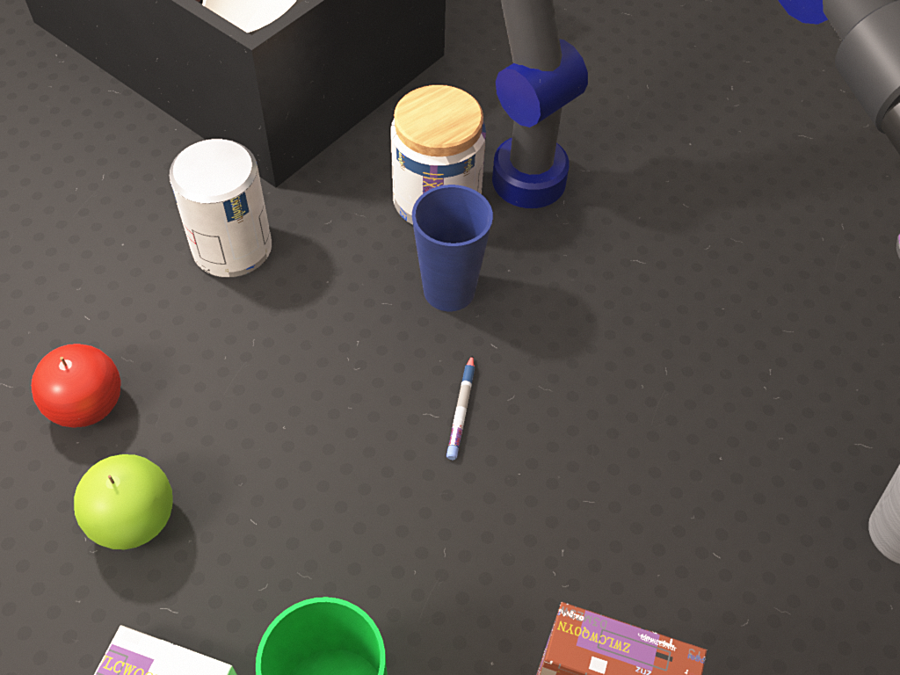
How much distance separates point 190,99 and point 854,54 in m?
0.615

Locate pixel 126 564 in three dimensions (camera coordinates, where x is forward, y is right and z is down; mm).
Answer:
(762, -248, 174)

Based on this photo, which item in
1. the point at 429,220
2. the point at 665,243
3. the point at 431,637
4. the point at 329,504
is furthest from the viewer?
the point at 665,243

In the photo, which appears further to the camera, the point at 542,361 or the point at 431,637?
the point at 542,361

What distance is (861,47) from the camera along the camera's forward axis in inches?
25.92

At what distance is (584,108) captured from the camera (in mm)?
1055

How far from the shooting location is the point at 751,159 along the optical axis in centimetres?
101.9

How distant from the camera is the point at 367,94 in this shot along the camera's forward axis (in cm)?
101.9

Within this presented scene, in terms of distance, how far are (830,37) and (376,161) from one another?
54.6 cm

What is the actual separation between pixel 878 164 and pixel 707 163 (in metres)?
0.176

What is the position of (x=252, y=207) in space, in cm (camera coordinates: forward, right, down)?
(86.1, -17.1, -11.2)

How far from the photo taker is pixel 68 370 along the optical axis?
784mm

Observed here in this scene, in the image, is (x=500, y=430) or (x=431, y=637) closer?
(x=431, y=637)

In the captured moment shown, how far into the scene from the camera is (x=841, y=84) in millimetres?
1086

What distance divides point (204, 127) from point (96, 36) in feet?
0.517

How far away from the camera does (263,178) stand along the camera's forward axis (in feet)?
3.238

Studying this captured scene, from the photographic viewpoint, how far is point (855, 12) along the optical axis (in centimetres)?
67.8
